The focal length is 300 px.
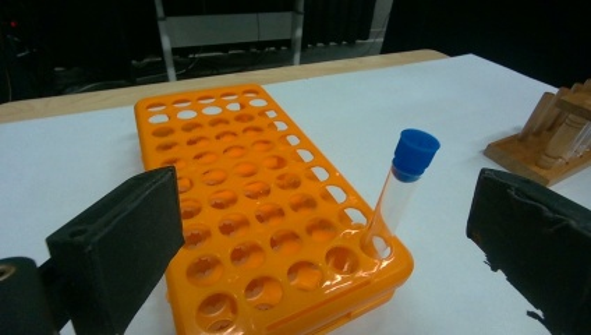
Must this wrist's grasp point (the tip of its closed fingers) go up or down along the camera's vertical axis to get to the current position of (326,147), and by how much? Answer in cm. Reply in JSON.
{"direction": "up", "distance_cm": 3.0}

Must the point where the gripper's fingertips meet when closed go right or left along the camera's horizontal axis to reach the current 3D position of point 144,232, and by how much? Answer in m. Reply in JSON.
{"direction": "left", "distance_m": 0.045}

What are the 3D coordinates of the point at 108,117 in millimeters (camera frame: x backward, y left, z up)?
(-338, 211, 56)

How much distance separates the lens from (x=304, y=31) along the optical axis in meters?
2.296

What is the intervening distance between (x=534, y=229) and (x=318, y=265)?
0.108m

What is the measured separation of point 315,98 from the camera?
414 mm

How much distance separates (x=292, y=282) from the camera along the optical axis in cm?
15.4

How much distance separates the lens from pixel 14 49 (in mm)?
1302

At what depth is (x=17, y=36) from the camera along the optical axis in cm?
142.6

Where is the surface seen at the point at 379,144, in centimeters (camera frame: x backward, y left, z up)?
(-34.1, -9.5, 2.7)

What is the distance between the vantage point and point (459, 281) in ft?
0.700

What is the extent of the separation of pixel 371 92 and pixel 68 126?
38.0 centimetres

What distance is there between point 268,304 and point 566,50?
1116 millimetres

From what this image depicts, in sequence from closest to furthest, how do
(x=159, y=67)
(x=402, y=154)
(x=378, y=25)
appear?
(x=402, y=154) → (x=159, y=67) → (x=378, y=25)

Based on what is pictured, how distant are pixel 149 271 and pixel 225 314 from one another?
79 mm

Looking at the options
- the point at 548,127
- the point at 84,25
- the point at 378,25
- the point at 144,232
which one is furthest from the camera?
the point at 378,25

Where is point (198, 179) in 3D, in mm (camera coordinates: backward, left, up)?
(-203, 65, -7)

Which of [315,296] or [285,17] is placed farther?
[285,17]

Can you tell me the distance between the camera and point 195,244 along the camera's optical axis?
0.169 m

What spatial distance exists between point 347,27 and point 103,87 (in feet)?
5.945

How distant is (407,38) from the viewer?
4.532 ft

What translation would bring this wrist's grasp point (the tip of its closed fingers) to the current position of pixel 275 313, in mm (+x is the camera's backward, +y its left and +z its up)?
(-25, 19, -59)

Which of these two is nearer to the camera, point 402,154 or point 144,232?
point 144,232

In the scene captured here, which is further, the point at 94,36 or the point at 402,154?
the point at 94,36

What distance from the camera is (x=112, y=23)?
4.416 ft

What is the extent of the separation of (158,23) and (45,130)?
1.384 m

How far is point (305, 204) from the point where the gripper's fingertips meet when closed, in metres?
0.083
